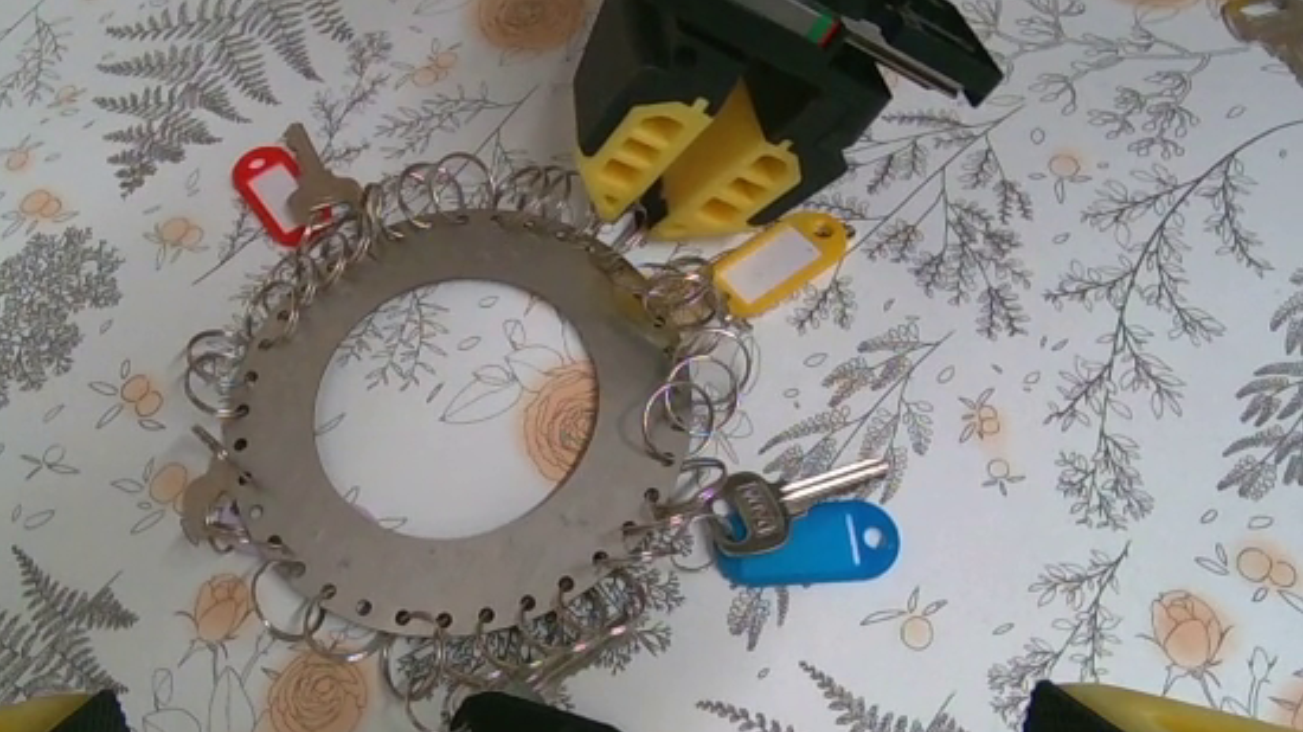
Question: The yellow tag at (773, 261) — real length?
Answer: approx. 1.7 inches

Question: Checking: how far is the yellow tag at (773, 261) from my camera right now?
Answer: approx. 11.2 inches

